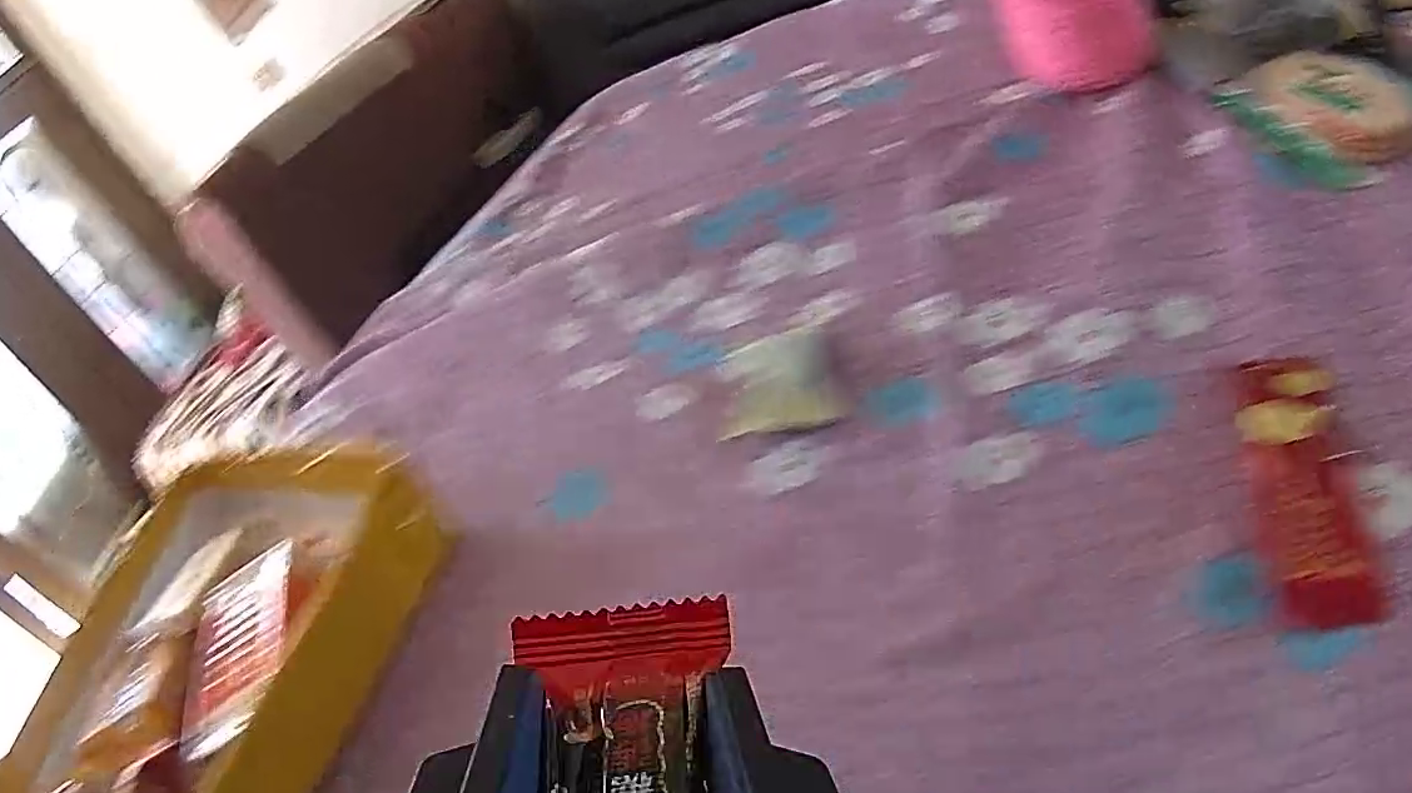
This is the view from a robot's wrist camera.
How much is the width of the small pale packet? Answer in centimetres. Don't use digits. Answer: Four centimetres
How far is the small pale packet located at x=785, y=380 from the yellow box located at x=334, y=632? Answer in centimetres. Don't use digits. Answer: Nineteen centimetres
